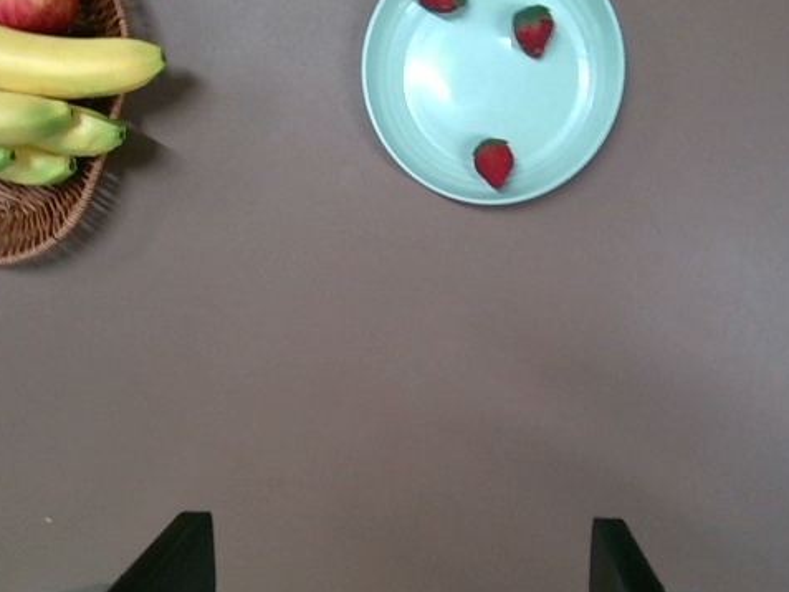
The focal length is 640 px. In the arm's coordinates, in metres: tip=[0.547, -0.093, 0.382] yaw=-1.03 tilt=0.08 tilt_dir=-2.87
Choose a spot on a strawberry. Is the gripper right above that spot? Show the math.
Strawberry: at (531, 23)
Spot straight below the gripper: (441, 309)
Gap right in the picture ≈ 0.072 m
Gap up in the picture ≈ 0.219 m
Picture right, in the arm's axes = (cos(yaw), sin(yaw)) = (cos(-1.03), sin(-1.03)) = (0.515, -0.857)
Picture up, in the arm's axes = (-sin(yaw), cos(yaw)) = (0.857, 0.515)
Move = gap right × picture right + gap up × picture up = 0.072 × (0.515, -0.857) + 0.219 × (0.857, 0.515) = (0.225, 0.051) m
Goal = tip + move = (0.547, -0.093) + (0.225, 0.051) = (0.772, -0.042) m
Distance to move = √(0.225² + 0.051²) = 0.231 m
Lined up (within 0.02 m)? 0.231 ≥ 0.02, so no
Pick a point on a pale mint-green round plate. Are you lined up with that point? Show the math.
Pale mint-green round plate: at (450, 81)
Spot straight below the gripper: (441, 309)
Gap right in the picture ≈ 0.012 m
Gap up in the picture ≈ 0.184 m
Picture right, in the arm's axes = (cos(yaw), sin(yaw)) = (cos(-1.03), sin(-1.03)) = (0.515, -0.857)
Picture up, in the arm's axes = (-sin(yaw), cos(yaw)) = (0.857, 0.515)
Move = gap right × picture right + gap up × picture up = 0.012 × (0.515, -0.857) + 0.184 × (0.857, 0.515) = (0.164, 0.084) m
Goal = tip + move = (0.547, -0.093) + (0.164, 0.084) = (0.711, -0.009) m
Distance to move = √(0.164² + 0.084²) = 0.184 m
Lined up (within 0.02 m)? 0.184 ≥ 0.02, so no
